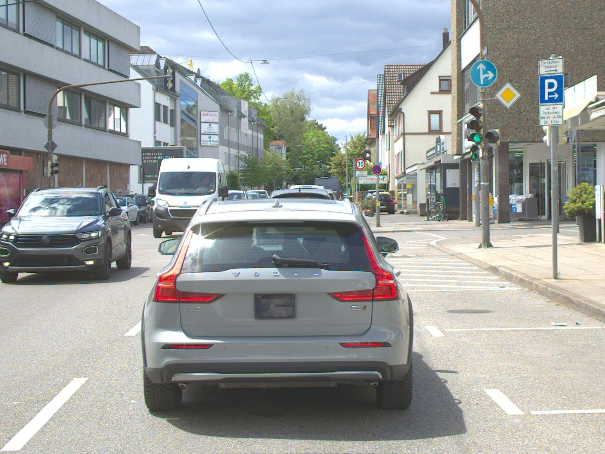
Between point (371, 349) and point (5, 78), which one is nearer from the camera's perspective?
point (371, 349)

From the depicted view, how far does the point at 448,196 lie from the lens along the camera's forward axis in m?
66.8

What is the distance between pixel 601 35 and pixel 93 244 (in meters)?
28.8

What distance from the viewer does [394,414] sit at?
8663 millimetres

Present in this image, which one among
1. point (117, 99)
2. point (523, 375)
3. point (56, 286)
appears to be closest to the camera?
point (523, 375)

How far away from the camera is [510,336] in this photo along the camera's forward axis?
1364 centimetres

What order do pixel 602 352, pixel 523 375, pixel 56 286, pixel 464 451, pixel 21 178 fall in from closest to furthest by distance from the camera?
pixel 464 451, pixel 523 375, pixel 602 352, pixel 56 286, pixel 21 178

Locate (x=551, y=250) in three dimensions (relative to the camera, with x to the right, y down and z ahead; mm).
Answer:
(5113, 476, 26609)

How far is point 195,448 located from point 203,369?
50 cm

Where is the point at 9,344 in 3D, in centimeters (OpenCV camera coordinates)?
(-301, 119, 1334)

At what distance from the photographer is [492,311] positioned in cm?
1624

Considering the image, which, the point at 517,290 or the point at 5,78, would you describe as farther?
the point at 5,78

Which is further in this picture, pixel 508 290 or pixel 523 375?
pixel 508 290

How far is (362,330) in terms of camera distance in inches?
315

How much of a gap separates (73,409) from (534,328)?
6475mm

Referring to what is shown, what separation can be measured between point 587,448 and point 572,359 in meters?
4.07

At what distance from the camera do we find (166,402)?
863 centimetres

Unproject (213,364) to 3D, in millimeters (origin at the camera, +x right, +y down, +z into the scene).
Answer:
(-543, 838, 7940)

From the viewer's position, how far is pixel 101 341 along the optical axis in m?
13.4

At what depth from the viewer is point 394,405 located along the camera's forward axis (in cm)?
860

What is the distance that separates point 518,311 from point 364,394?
26.5ft

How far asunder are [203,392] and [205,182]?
33755 mm

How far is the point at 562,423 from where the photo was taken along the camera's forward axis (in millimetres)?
8661
